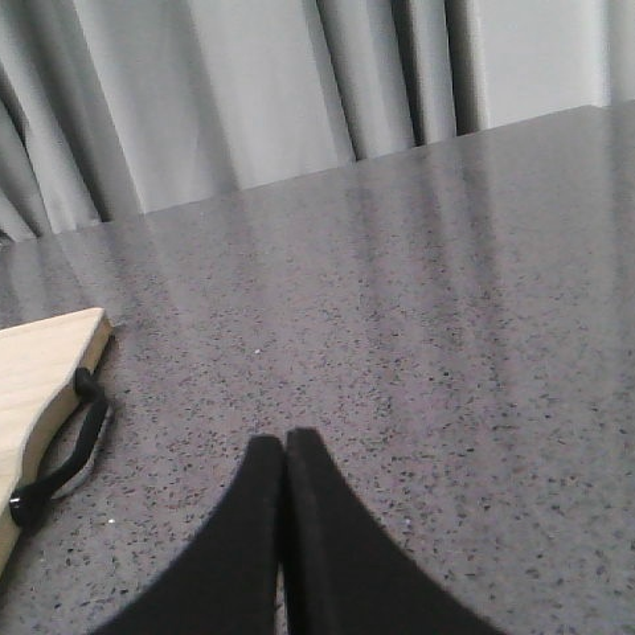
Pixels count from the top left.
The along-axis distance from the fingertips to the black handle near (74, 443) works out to 17.4cm.
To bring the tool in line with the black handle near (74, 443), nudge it left.
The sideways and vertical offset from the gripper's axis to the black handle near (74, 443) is 10.2cm left and 10.3cm down.
